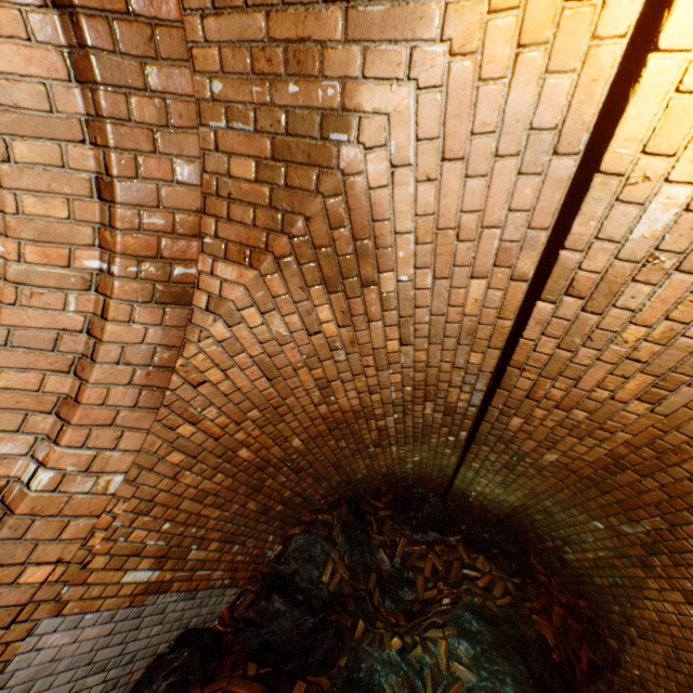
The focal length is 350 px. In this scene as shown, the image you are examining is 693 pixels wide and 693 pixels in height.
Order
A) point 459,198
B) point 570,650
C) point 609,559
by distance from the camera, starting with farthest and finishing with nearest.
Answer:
point 570,650
point 609,559
point 459,198

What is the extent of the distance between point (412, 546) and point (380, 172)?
232 inches

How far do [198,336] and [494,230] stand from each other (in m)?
1.52

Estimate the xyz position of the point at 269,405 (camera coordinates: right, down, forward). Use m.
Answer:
(-0.58, 0.44, 2.58)

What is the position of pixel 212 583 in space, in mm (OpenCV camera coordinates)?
(-1379, 2439, 3572)

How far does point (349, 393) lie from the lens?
2867 mm

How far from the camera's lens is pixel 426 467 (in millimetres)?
5016

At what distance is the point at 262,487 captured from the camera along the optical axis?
351 cm

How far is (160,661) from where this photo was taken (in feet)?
10.2

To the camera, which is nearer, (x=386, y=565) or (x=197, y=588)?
(x=197, y=588)

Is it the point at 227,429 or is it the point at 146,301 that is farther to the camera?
the point at 227,429

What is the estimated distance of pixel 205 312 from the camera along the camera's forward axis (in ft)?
5.87

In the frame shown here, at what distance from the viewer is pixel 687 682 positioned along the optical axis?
3043 mm

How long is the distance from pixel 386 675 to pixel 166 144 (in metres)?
4.94

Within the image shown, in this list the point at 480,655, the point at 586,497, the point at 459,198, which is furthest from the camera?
the point at 480,655

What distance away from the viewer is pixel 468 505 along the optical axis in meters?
5.64

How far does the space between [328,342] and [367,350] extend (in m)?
0.30

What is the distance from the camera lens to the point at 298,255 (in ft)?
5.27

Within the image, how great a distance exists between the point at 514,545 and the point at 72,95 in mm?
6909

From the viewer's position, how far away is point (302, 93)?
1.26 meters

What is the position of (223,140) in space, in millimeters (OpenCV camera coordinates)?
(-534, -896, 1506)

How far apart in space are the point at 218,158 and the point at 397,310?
1178 mm

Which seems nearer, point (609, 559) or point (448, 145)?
point (448, 145)
